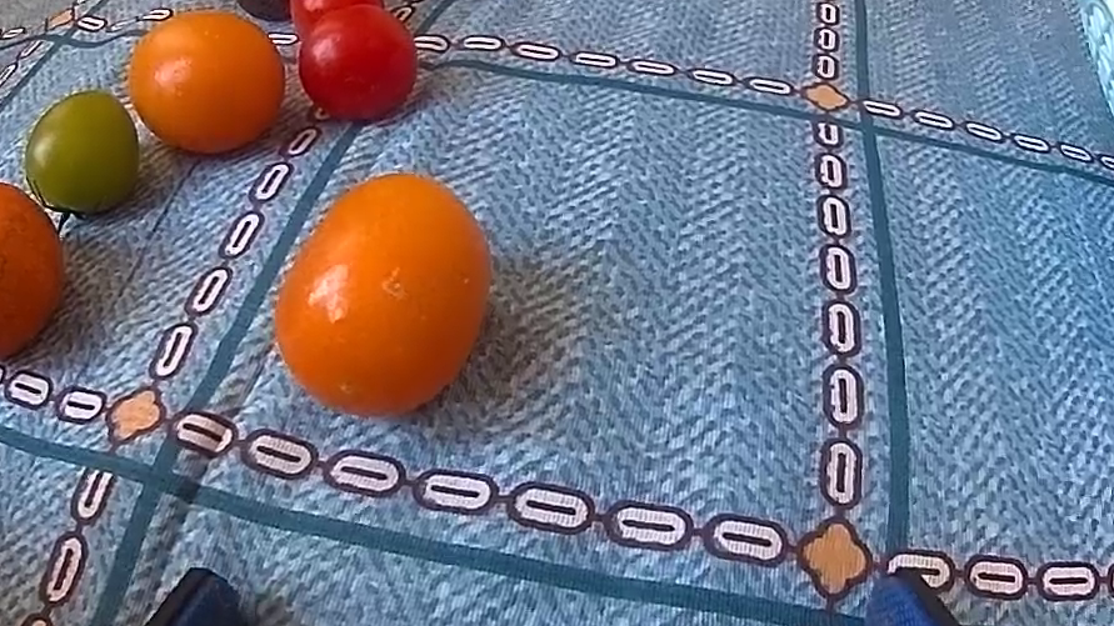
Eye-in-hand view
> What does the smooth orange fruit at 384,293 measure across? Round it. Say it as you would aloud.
three centimetres
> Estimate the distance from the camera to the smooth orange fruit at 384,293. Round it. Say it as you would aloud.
eleven centimetres
